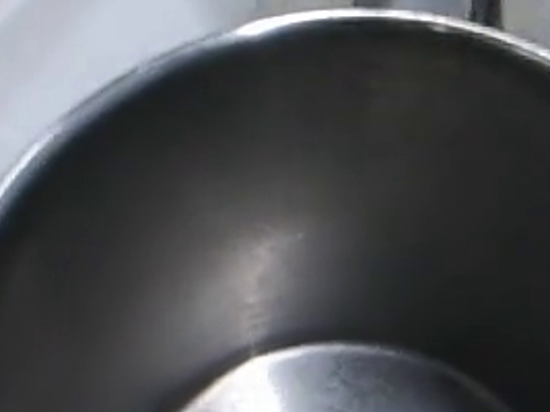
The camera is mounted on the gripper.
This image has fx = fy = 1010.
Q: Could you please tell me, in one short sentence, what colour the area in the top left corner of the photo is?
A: It is a pale grey.
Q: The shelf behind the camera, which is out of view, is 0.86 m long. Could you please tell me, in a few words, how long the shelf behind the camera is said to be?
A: 0.86 m
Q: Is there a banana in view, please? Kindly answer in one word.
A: No
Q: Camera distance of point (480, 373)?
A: Maybe 12.0 cm.
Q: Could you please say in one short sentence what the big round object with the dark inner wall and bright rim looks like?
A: It looks like a hollow metal container, such as a cup or pot.
